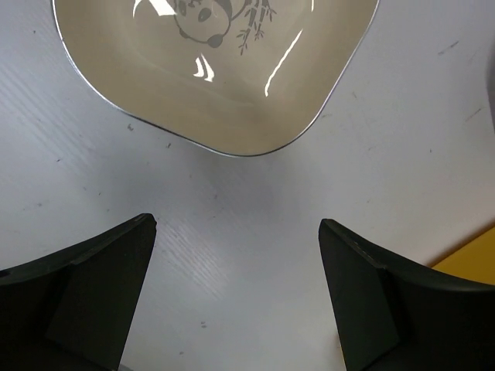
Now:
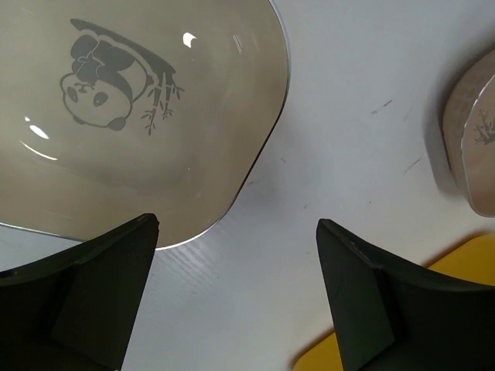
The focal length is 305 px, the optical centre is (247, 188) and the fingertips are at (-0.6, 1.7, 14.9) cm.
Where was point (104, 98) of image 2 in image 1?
[207, 14]
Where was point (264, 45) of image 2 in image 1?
out of view
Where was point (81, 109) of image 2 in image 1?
[187, 23]
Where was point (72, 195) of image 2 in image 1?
[170, 103]
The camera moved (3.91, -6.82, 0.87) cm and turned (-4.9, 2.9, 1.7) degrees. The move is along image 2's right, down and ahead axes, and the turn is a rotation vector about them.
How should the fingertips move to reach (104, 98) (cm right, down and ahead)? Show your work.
Match in image 1: (207, 14)
Lens distortion: small
With the camera's turn undone = (207, 14) rotated by (4.9, -2.9, -1.7) degrees = (183, -23)
Disparity in y = -23 − 98 = -121 px
Pixels from centre = -23 − 188 = -211 px
Depth = (focal length × move down − pixels from centre × move ahead) / disparity = (305 × (-6.82) − (-211) × 0.87) / (-121) = (-2080.1 − (-183.57)) / (-121) = -1896.53 / (-121) = 15.7 cm
Right of the camera ≈ -7.5 cm
Down from the camera ≈ -4.7 cm
Offset = (right, down, depth) − fingertips = (-7.5, -4.7, 15.7) − (-0.6, 1.7, 14.9) = (-6.9, -6.4, 0.8) cm
Would the fingertips close on that exact spot? no
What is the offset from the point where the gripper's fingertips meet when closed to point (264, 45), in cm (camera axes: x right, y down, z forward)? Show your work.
Match in image 1: out of view, so can't triangulate
Depth by eye ≈ 16.4 cm
Right of the camera = (x − centre x) × depth / focal length = (264 − 247) × 16.4 / 305 = 0.9 cm
Down from the camera = (y − centre y) × depth / focal length = (45 − 188) × 16.4 / 305 = -7.7 cm
Offset = (right, down, depth) − fingertips = (0.9, -7.7, 16.4) − (-0.6, 1.7, 14.9) = (1.5, -9.4, 1.5) cm
Would the fingertips close on that exact spot? no
